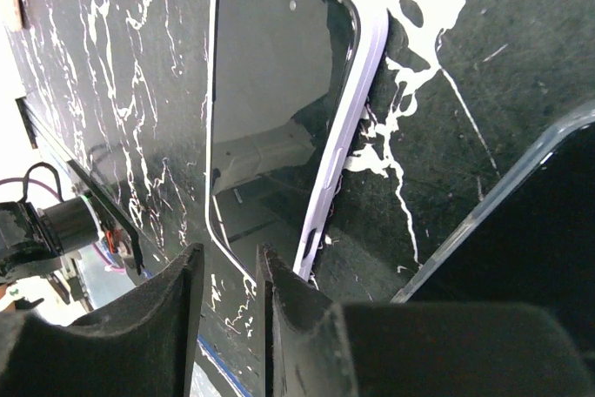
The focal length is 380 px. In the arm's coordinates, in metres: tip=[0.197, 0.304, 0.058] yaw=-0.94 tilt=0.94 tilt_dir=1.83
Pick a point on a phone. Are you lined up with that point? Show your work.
Phone: at (297, 43)
Where the gripper would land if it went straight down: (297, 215)
Offset right in the image: about -0.007 m
Offset up in the image: about 0.072 m
Image right, in the arm's axes = (cos(yaw), sin(yaw)) = (cos(-0.94), sin(-0.94)) = (0.590, -0.808)
Image up, in the arm's axes = (-sin(yaw), cos(yaw)) = (0.808, 0.590)
Move = offset right * image right + offset up * image up = -0.007 * (0.590, -0.808) + 0.072 * (0.808, 0.590) = (0.054, 0.048) m
Goal = tip + move = (0.197, 0.304) + (0.054, 0.048) = (0.251, 0.352) m
Distance to move = sqrt(0.054^2 + 0.048^2) = 0.072 m
Lined up (within 0.02 m)? 0.072 >= 0.02, so no
